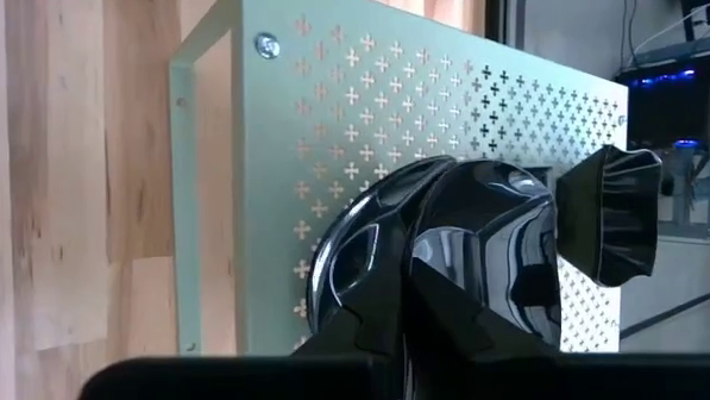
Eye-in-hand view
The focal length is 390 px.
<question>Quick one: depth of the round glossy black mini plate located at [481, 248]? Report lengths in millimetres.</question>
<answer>Approximately 137 millimetres.</answer>
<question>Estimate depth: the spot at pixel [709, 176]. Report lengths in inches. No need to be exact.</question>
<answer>Somewhere near 80 inches.</answer>
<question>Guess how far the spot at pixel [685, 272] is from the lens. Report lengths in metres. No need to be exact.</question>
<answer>Estimated at 2.44 metres.</answer>
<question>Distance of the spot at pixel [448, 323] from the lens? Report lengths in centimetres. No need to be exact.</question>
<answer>Close to 7 centimetres.</answer>
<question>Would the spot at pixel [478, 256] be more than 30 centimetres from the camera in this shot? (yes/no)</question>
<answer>No</answer>
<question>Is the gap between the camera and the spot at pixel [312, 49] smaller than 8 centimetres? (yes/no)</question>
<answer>No</answer>
